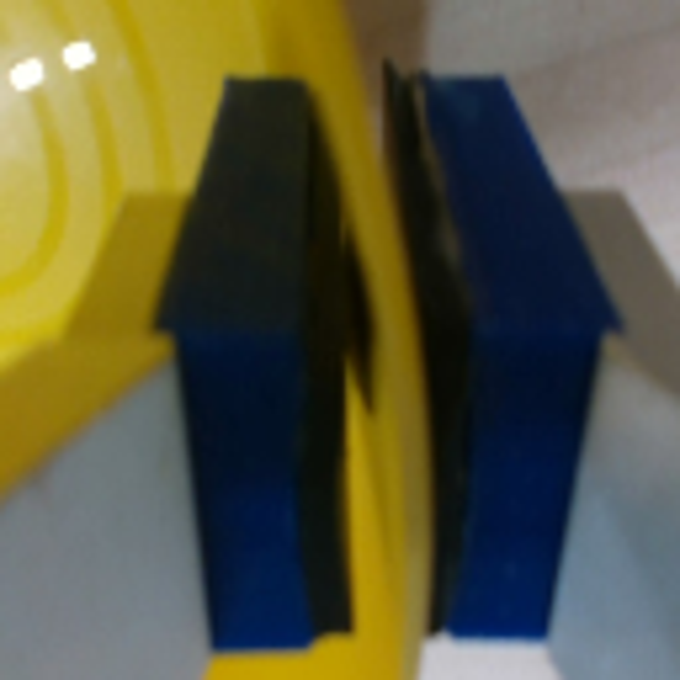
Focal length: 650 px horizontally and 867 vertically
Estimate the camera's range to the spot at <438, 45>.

9.5 centimeters

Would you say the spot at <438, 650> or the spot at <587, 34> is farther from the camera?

The spot at <438, 650>

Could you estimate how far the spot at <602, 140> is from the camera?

9.4 centimeters

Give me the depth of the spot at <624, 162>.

9.5 centimeters

